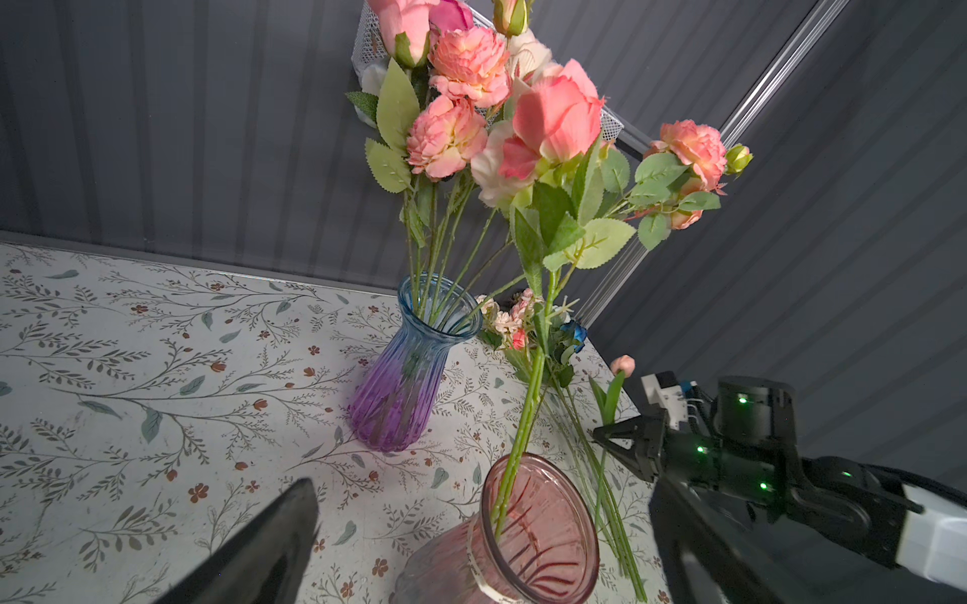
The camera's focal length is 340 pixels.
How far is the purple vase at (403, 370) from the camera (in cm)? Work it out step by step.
True span ≈ 22.0 cm
Edges: (364, 442), (452, 284)
Span in the image = sqrt((452 - 364)^2 + (442 - 284)^2) = 181 px
Depth = focal length * true span / span in the image = 340 * 22.0 / 181 = 41.3 cm
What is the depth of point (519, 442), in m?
0.26
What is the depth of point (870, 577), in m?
0.54
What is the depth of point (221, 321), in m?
0.48
